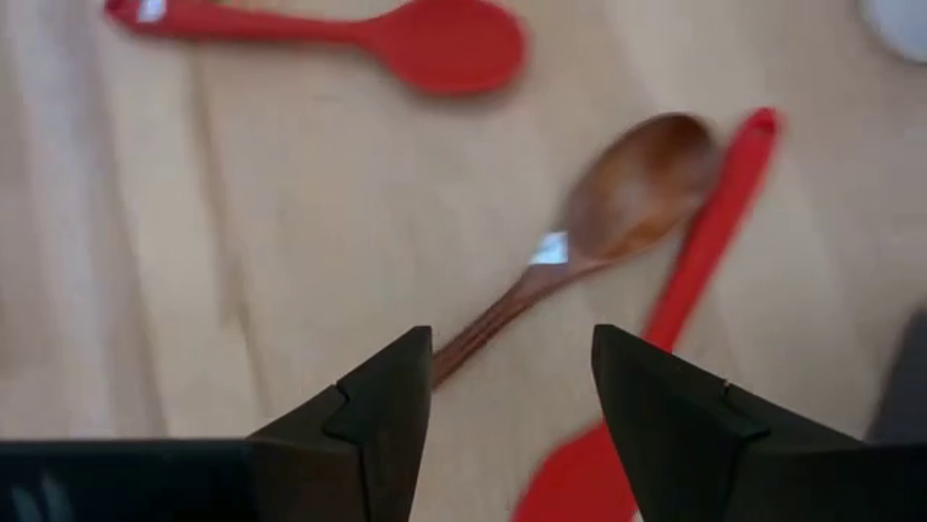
1. Would turning the camera to the left make the red spatula at (701, 261) drift toward the edge of the frame?
A: yes
B: no
A
2. Suppose a hand presses on the camera-view right side of the brown wooden spoon at (616, 210) and shoves it sideways; will the brown wooden spoon at (616, 210) go toward the gripper or away from the gripper?
A: away from the gripper
B: toward the gripper
B
